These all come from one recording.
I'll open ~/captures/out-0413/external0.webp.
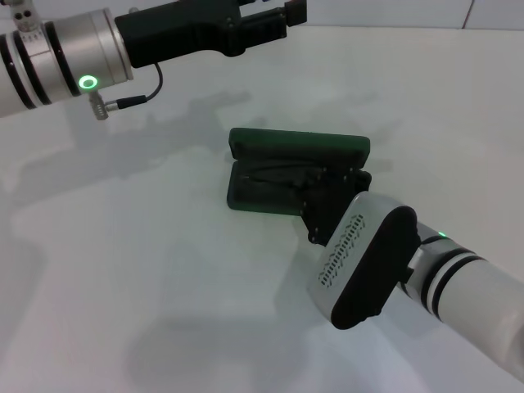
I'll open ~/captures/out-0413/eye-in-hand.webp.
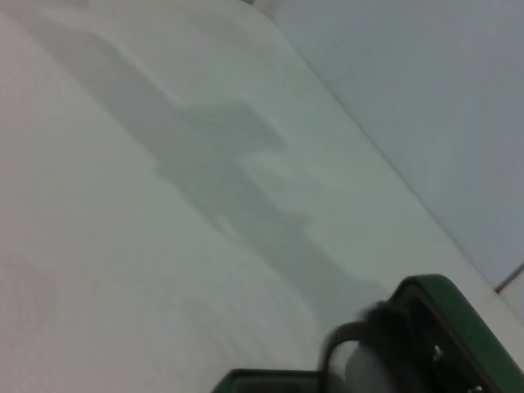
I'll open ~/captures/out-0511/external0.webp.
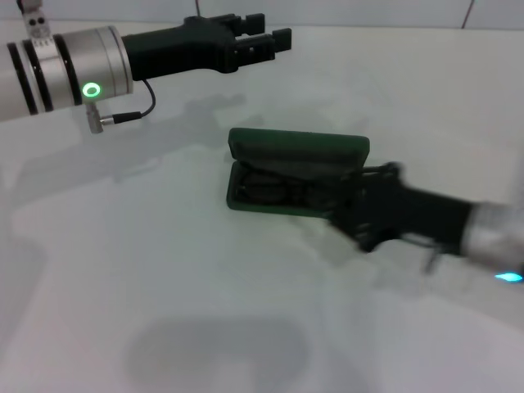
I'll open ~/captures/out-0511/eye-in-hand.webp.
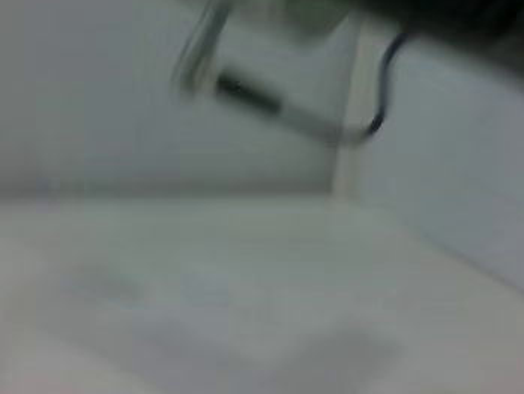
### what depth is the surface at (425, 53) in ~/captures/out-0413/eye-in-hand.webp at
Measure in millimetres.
556

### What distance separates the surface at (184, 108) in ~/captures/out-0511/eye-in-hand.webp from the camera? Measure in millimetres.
709

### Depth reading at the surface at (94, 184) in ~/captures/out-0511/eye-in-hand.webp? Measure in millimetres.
693

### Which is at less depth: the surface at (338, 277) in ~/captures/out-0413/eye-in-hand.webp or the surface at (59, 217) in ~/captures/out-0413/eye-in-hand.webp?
surface at (59, 217) in ~/captures/out-0413/eye-in-hand.webp

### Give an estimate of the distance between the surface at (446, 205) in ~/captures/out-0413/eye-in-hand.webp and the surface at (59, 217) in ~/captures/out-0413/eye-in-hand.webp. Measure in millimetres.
357

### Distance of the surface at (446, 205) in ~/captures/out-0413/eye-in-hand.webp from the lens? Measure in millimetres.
531

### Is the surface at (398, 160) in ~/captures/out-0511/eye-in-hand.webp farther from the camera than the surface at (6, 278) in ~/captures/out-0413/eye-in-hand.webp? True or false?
true

